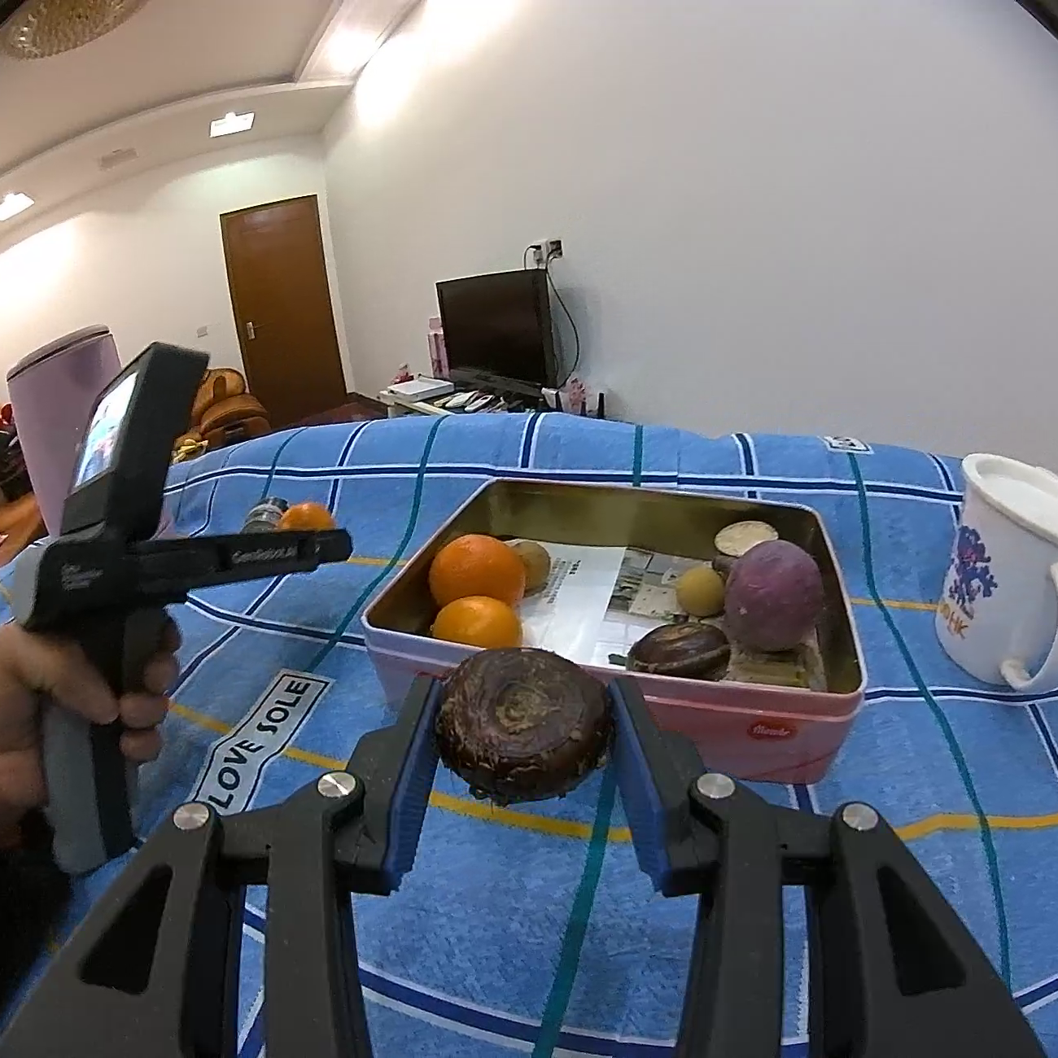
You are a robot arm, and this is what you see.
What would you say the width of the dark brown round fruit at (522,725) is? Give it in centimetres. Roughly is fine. approximately 4 cm
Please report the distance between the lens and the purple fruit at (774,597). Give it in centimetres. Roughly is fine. approximately 20 cm
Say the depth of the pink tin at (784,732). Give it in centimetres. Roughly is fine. approximately 15 cm
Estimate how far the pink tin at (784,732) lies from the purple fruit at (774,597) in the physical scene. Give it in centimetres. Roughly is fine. approximately 7 cm
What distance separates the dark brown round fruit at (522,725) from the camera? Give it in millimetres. approximately 102 mm
